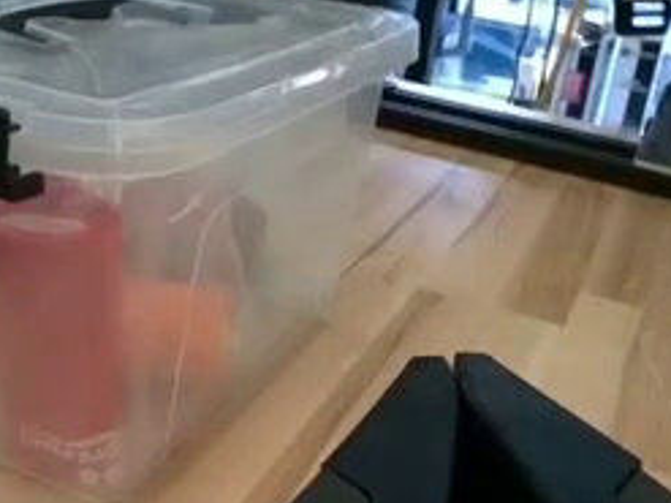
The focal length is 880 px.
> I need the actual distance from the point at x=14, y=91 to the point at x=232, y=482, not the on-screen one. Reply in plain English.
Measured point to point, the point at x=14, y=91 and the point at x=232, y=482 are 17.0 centimetres apart.
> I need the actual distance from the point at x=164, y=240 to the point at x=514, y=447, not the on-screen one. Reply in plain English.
Measured point to point, the point at x=164, y=240 and the point at x=514, y=447 are 23.2 centimetres apart.
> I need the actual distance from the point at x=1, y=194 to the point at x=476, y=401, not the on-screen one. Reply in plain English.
Measured point to point, the point at x=1, y=194 and the point at x=476, y=401 are 19.2 centimetres apart.
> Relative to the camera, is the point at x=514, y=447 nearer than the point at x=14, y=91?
yes
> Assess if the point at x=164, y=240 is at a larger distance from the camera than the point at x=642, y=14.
no
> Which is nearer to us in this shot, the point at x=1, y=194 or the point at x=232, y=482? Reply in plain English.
In the comparison between the point at x=1, y=194 and the point at x=232, y=482, the closer to the camera is the point at x=1, y=194.
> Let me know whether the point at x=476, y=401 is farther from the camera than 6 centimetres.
yes
